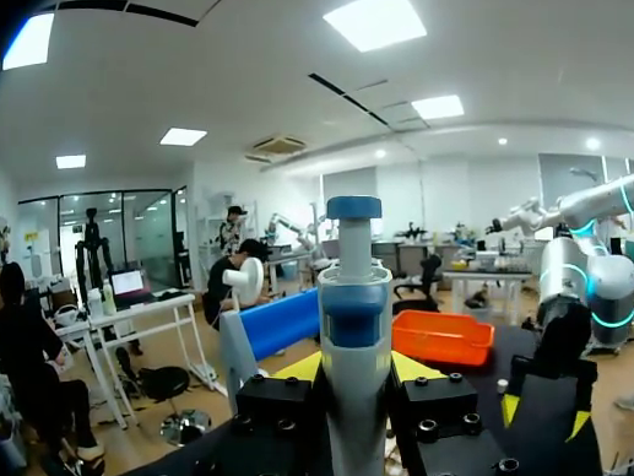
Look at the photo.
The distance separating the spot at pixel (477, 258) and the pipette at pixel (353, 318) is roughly 2.22m.
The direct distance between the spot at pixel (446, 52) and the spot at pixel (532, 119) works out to 2.13m.
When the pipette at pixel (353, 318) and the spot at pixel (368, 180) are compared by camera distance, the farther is the spot at pixel (368, 180).
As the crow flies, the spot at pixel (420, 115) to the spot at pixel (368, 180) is 2.55m.
